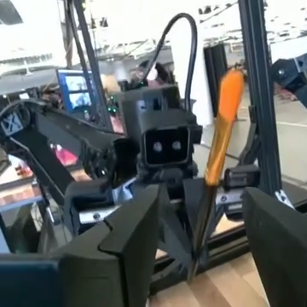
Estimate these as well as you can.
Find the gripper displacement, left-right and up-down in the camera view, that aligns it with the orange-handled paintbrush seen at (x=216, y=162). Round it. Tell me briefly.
Approximately 1cm right and 1cm up.

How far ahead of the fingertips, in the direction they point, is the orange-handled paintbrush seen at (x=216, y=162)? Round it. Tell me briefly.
Still 2cm.

